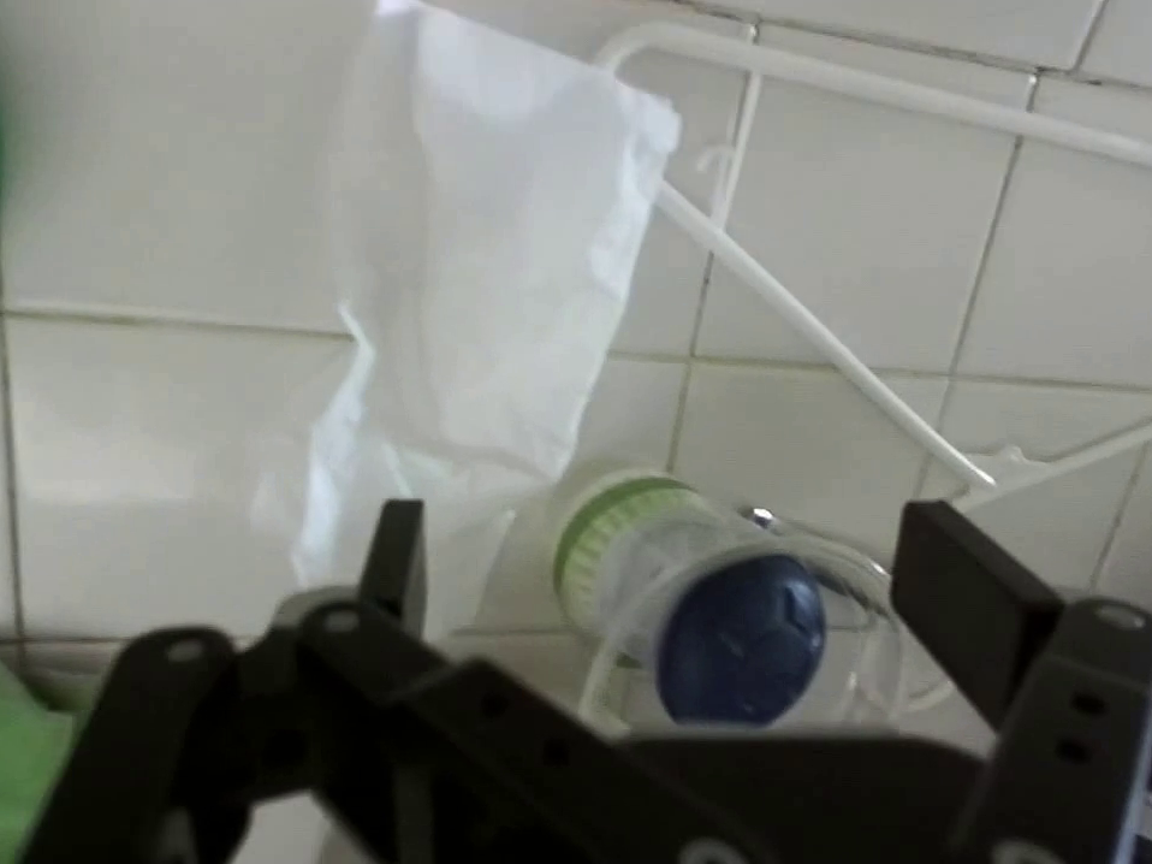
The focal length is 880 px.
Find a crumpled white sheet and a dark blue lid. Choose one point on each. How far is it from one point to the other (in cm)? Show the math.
Crumpled white sheet: pixel (508, 264), depth ≈ 26.2 cm
Dark blue lid: pixel (741, 641), depth ≈ 23.8 cm
Difference across the image ≈ 12.3 cm
Depth difference = 26.2 - 23.8 = 2.4 cm
Total distance = sqrt(difference across the image^2 + depth difference^2) = sqrt(12.3^2 + 2.4^2) = 12.5 cm
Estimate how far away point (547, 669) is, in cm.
34.8
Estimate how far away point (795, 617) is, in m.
0.243
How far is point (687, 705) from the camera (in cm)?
23.9
